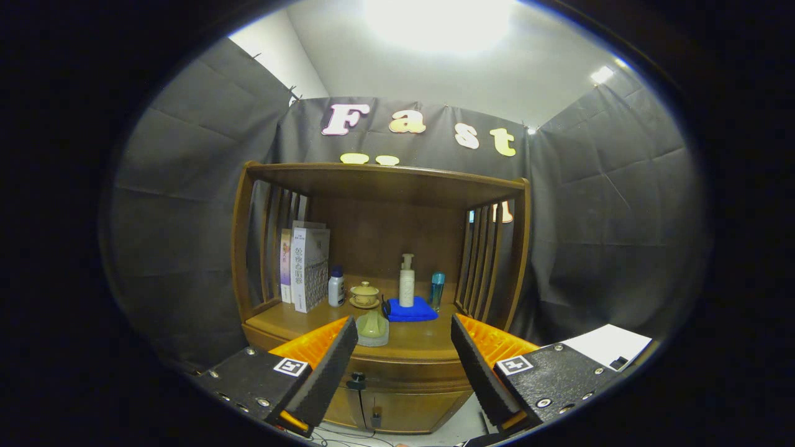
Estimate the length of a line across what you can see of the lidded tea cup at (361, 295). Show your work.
True span ≈ 8.5 cm
Edge pixels: (349, 295), (380, 295)
Apparent span = 380 - 349 = 31 px
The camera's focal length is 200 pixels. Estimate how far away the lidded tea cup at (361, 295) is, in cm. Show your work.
Distance = focal length * true span / apparent span = 200 * 8.5 / 31 = 54.8 cm
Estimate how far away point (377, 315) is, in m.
0.401
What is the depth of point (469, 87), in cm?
164.2
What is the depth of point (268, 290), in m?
0.418
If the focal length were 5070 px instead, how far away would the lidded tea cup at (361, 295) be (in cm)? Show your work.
Distance = focal length * true span / apparent span = 5070 * 8.5 / 31 = 1390.2 cm
